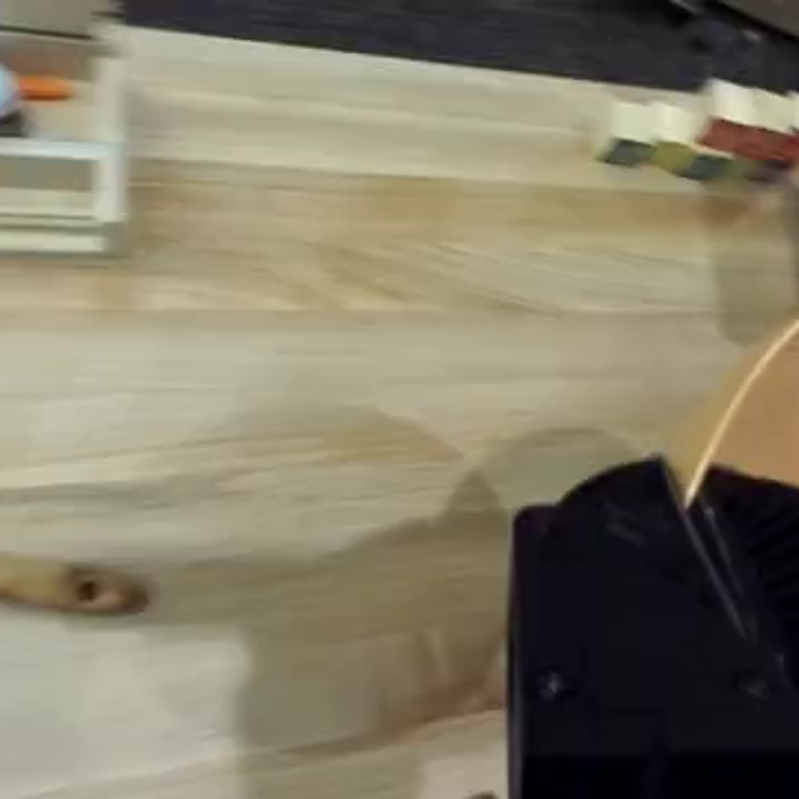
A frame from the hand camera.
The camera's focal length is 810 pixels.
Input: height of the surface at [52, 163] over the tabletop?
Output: 3.4 centimetres
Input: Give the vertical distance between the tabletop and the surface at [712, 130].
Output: 4.9 centimetres
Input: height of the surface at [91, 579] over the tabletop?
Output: 1.6 centimetres
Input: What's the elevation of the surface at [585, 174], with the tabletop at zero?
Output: 0.0 centimetres
